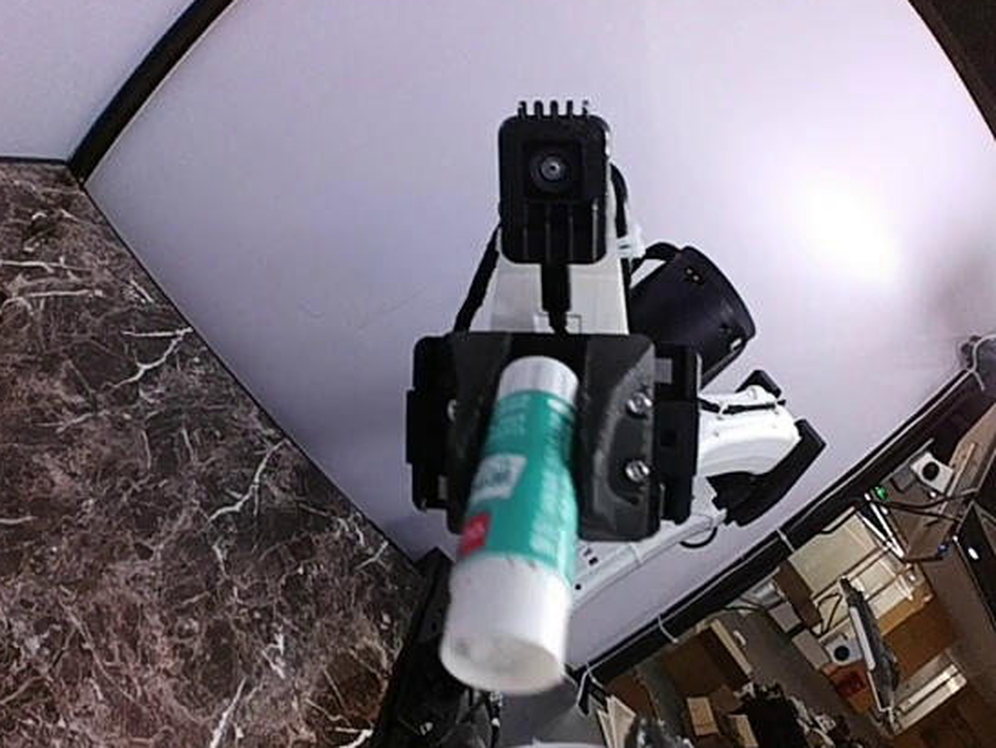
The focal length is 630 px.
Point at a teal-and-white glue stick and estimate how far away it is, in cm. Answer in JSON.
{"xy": [504, 643], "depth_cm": 9.8}
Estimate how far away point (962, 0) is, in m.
1.782
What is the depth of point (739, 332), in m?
0.287
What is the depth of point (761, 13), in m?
0.603
